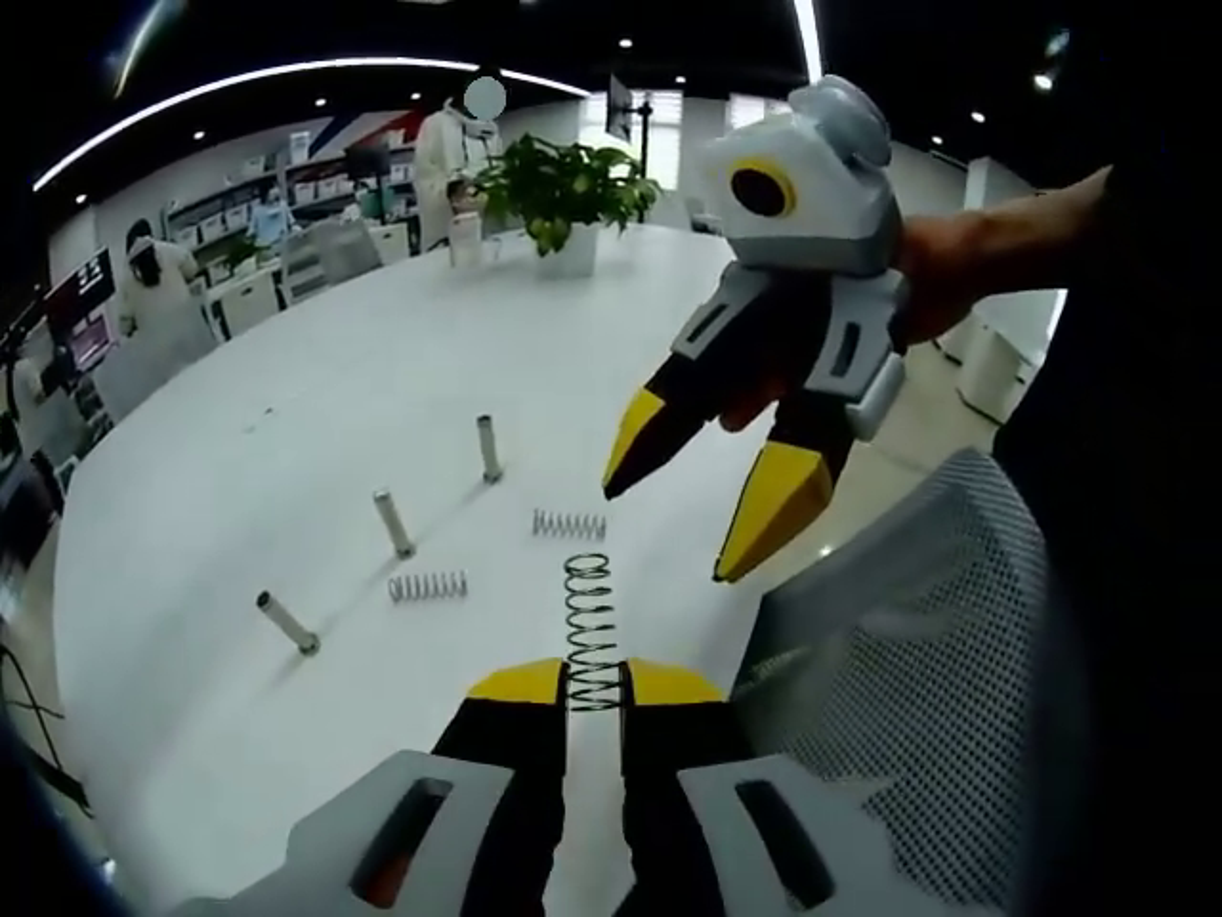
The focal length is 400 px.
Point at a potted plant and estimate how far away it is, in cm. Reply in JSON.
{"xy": [569, 190], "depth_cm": 63.4}
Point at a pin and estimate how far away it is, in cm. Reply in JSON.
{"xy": [308, 640], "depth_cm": 18.7}
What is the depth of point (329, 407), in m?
0.400
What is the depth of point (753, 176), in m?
0.110
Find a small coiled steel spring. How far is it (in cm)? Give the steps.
Location: (587, 526)
Edge pixels: (533, 522), (605, 527)
Size in the image = √((605 - 533)² + (527 - 522)²) = 72 px
Actual size ≈ 5.2 cm
Distance from the camera = focal length × actual size / size in the image = 400 × 5.2 / 72 = 28.9 cm
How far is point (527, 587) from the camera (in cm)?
24.8
